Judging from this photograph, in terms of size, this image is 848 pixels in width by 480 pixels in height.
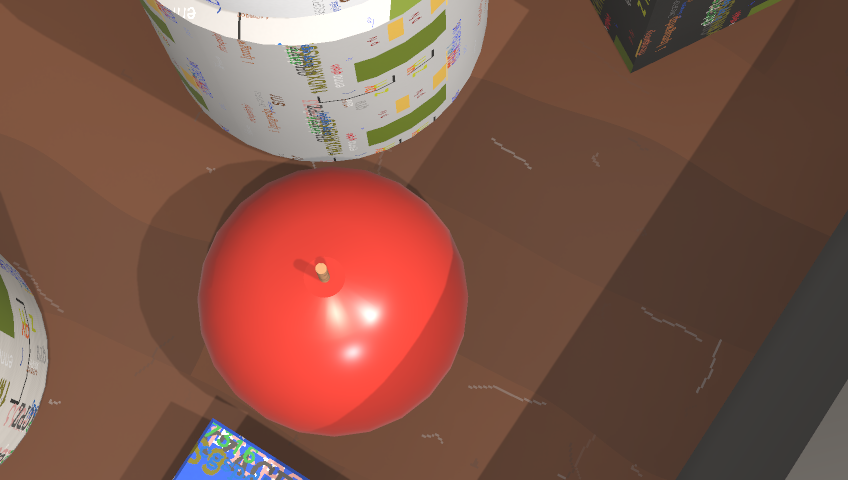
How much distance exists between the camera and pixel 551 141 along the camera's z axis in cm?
43.1

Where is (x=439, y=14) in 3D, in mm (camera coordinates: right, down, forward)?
(3, -50, 352)

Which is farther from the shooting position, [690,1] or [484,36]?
[484,36]

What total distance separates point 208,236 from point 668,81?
0.431ft

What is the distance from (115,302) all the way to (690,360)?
152 millimetres

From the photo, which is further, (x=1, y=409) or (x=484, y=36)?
(x=484, y=36)

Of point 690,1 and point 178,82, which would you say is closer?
point 690,1

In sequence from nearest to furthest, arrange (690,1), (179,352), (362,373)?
(362,373) → (690,1) → (179,352)

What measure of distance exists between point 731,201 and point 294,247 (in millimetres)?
128

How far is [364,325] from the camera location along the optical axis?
0.361 m

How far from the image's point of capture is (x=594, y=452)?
413 mm

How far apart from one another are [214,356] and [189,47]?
0.074 m

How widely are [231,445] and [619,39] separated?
149 mm

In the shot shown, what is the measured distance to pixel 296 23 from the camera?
1.083ft

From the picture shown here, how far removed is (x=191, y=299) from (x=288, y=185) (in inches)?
2.42

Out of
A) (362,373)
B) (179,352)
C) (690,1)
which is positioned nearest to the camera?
(362,373)

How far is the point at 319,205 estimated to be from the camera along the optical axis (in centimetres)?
36.9

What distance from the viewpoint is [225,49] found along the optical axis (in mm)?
343

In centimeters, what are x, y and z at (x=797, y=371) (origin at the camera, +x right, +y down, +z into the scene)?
(7.3, 2.6, 31.1)

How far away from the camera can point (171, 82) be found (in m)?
0.436

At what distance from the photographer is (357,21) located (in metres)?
0.332

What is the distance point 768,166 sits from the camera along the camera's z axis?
0.428 metres

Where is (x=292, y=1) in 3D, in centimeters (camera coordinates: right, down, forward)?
(-2.6, -4.7, 31.8)
